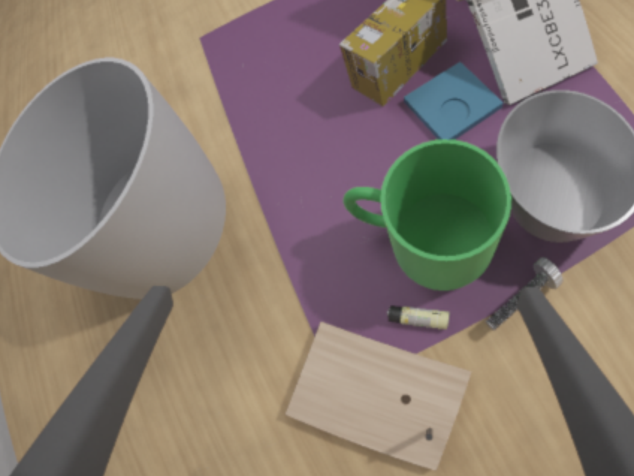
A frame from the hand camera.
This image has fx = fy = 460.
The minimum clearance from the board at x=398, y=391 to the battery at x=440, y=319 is 1.9 cm.
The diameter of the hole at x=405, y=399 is 0.9 cm.
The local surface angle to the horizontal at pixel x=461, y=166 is 90 degrees.
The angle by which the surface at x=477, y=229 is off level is 0 degrees.
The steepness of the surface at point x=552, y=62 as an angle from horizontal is 46 degrees.
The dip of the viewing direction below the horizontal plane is 67 degrees.
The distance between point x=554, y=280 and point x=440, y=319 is 9.9 cm.
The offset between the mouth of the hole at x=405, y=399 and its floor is 1.1 cm.
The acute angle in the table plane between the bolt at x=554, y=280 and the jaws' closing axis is 37 degrees.
